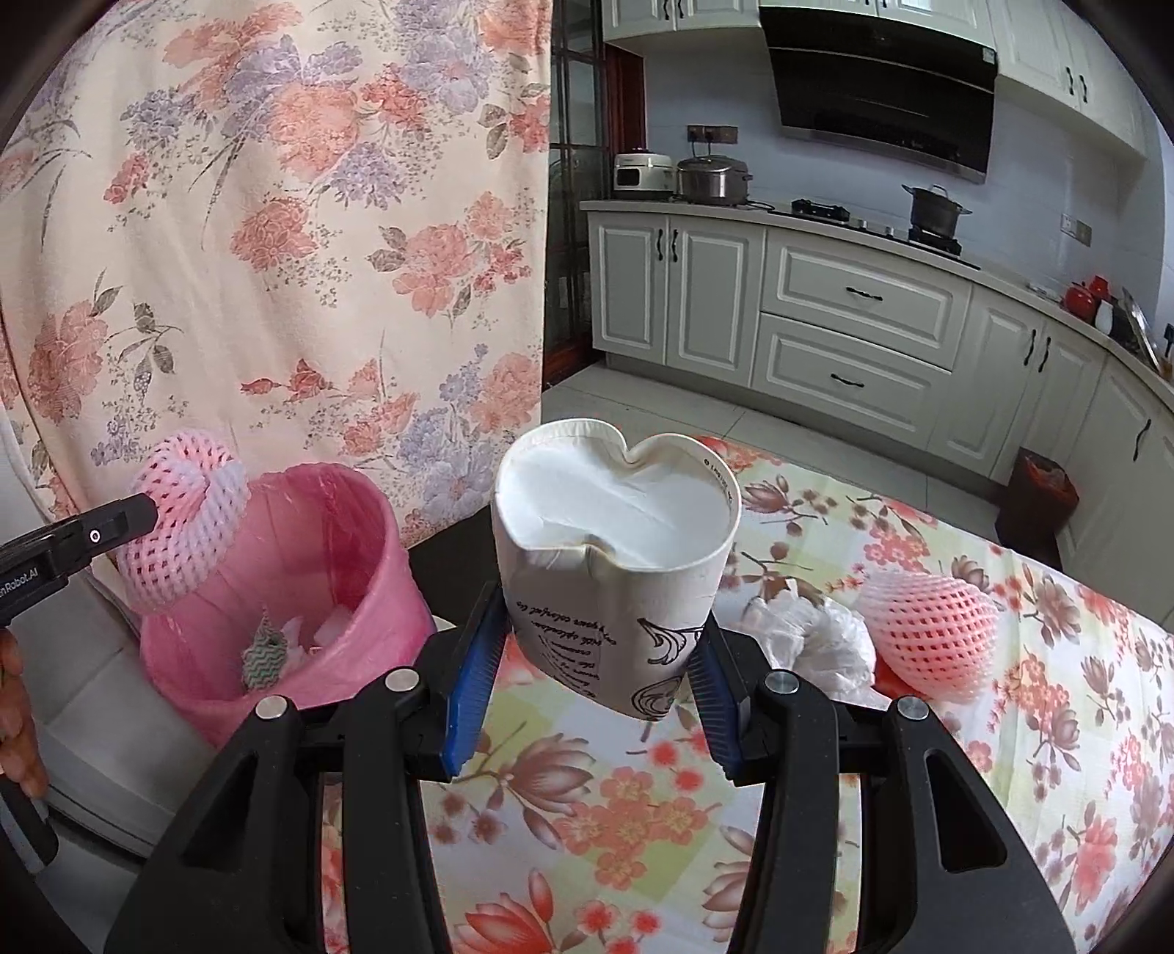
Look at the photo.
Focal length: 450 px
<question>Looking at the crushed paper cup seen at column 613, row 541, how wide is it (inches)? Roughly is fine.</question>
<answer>2 inches</answer>
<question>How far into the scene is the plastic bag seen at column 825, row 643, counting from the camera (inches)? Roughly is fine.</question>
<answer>9 inches</answer>
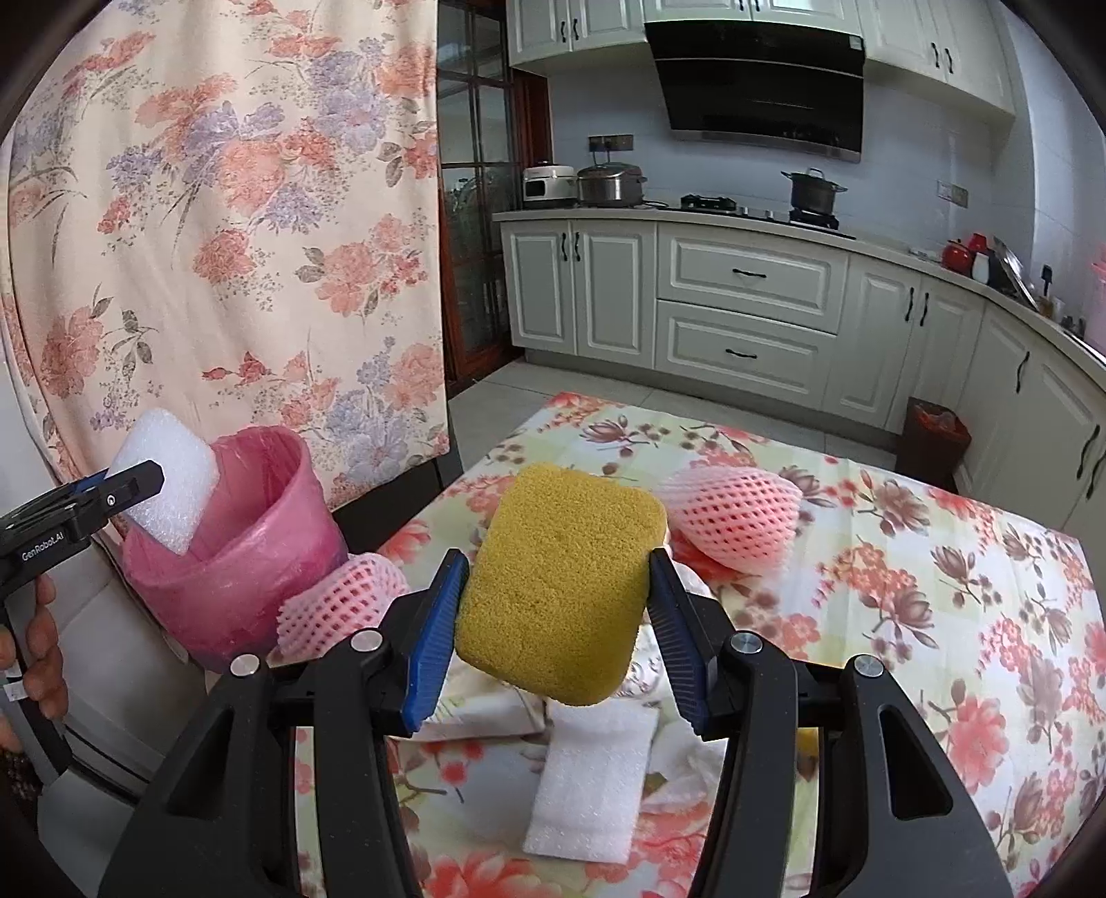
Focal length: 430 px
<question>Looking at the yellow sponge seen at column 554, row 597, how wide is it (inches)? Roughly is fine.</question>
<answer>2 inches</answer>
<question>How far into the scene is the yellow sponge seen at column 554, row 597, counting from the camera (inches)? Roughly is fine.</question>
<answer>4 inches</answer>
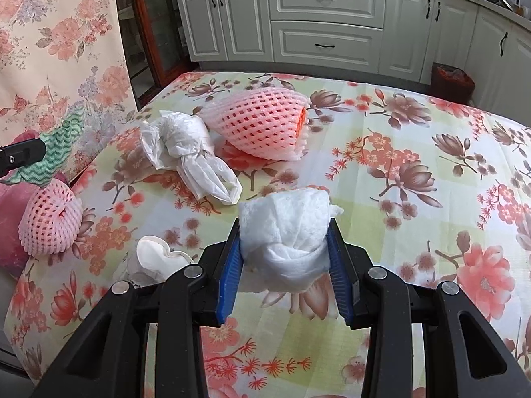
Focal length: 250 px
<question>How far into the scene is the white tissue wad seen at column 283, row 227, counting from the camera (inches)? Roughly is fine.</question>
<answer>4 inches</answer>
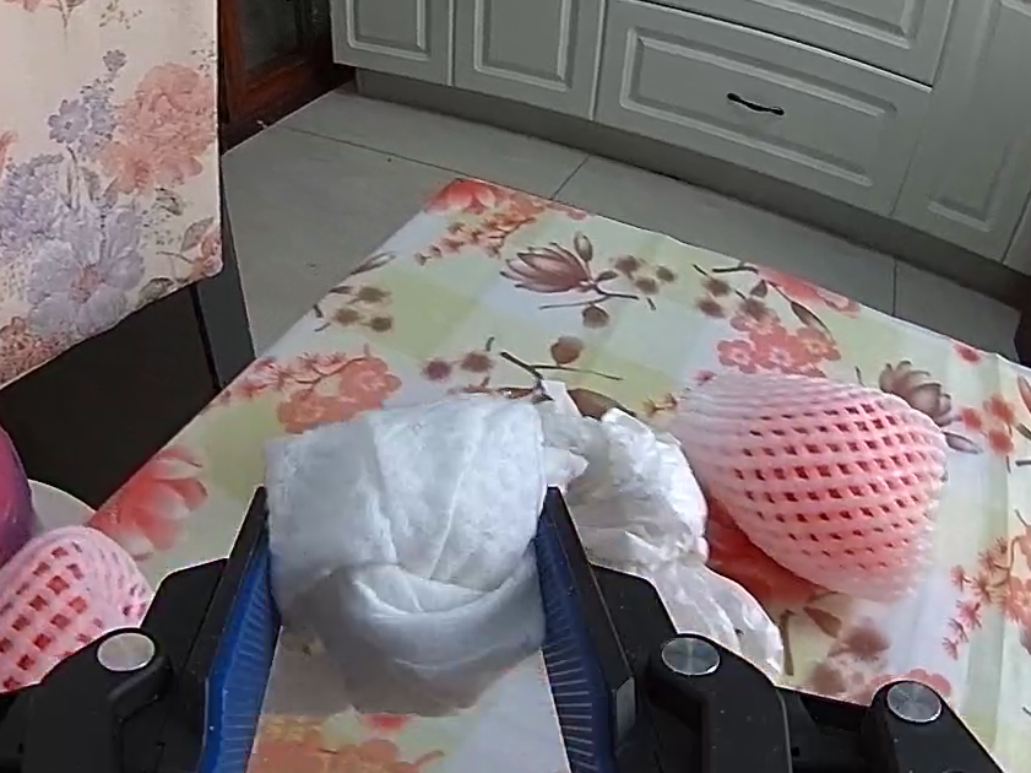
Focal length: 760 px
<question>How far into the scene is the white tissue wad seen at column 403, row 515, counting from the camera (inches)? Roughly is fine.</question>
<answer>4 inches</answer>
